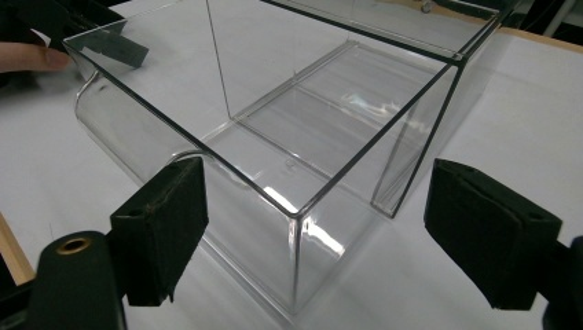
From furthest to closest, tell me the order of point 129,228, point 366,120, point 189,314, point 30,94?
1. point 30,94
2. point 366,120
3. point 189,314
4. point 129,228

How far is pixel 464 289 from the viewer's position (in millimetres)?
164

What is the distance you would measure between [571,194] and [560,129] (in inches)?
2.94

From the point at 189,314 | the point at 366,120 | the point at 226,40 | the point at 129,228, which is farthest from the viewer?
the point at 366,120

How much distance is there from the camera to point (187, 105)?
0.248 metres

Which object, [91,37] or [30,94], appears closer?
[91,37]

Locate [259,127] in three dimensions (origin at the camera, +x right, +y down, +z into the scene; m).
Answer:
(-0.026, -0.031, 0.249)

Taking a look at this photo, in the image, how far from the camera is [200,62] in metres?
0.234

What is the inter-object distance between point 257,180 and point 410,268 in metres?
0.113

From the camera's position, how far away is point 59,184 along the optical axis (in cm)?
21.1

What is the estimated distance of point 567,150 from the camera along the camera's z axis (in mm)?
236

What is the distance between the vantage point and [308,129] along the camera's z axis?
0.248 m

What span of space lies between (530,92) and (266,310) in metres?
0.313

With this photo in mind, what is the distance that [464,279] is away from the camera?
0.552 feet

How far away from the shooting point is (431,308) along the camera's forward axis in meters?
0.158

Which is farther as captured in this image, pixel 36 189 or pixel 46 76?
pixel 46 76

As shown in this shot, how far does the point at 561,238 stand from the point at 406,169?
12.1 cm

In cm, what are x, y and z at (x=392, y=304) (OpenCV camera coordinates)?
(5.4, 7.5, 15.9)

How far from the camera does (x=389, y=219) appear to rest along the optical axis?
0.635 ft

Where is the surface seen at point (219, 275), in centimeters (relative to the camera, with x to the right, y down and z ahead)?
(-4.1, 6.3, 16.9)

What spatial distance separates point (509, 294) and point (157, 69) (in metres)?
0.227

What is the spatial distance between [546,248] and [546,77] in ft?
1.091
